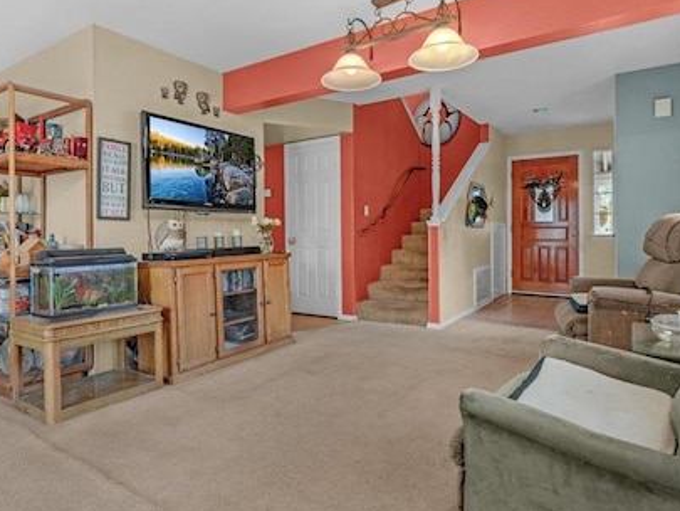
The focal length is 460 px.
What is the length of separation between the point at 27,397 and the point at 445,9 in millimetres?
3546

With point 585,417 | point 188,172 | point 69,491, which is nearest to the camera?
point 585,417

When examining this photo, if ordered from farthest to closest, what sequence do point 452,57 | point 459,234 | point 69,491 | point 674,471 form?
1. point 459,234
2. point 452,57
3. point 69,491
4. point 674,471

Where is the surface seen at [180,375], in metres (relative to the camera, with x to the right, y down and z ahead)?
(-1.08, 0.81, 3.19)

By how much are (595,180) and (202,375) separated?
5.96m

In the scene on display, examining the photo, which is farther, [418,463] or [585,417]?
[418,463]

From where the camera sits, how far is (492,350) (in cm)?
387

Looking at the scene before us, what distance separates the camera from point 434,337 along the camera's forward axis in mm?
4368

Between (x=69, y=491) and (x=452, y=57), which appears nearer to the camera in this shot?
(x=69, y=491)

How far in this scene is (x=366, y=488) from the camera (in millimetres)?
1872

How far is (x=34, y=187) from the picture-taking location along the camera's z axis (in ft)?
12.7

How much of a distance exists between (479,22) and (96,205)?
2.92 meters

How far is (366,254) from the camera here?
220 inches

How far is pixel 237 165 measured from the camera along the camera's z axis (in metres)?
4.22

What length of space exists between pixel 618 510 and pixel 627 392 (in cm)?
61

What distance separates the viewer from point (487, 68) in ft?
13.8

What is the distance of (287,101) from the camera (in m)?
3.97

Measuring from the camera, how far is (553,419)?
45.0 inches

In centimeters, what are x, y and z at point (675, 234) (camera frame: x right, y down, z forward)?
(226, -15, 302)

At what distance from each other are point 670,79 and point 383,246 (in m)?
3.44

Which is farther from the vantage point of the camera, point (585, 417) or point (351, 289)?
point (351, 289)

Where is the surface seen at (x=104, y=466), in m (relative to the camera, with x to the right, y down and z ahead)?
(-1.03, 0.92, 2.09)

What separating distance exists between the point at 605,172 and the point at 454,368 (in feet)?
15.4
